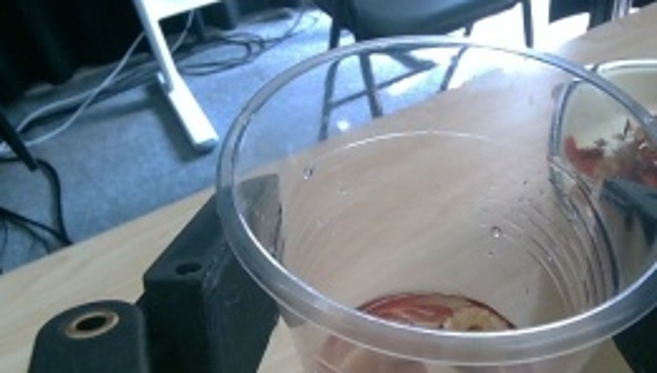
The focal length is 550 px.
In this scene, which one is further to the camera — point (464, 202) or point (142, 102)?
point (142, 102)

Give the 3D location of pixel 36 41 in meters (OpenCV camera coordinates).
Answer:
(-0.953, -0.476, 1.919)

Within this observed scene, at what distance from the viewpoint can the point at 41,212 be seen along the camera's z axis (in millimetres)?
1520

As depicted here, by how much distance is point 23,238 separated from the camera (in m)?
1.43

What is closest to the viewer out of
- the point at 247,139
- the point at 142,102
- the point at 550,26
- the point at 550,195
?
the point at 247,139

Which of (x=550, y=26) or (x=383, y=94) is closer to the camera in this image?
(x=383, y=94)

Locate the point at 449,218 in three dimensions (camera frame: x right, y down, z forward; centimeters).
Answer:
(3.1, 0.8, 13.6)

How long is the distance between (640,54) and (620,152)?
50.6cm

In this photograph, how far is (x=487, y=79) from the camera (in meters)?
0.11

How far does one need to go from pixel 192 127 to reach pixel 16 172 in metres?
0.52

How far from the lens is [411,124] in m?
0.12

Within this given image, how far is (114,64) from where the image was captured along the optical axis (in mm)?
2074

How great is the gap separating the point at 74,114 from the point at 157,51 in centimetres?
38.0

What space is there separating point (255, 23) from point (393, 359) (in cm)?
229.0

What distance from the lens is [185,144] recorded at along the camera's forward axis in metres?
1.67

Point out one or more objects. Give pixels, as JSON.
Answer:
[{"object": "clear ribbed plastic cup", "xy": [446, 275]}]

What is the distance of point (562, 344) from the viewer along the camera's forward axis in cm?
6.1

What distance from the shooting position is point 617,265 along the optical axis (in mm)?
86
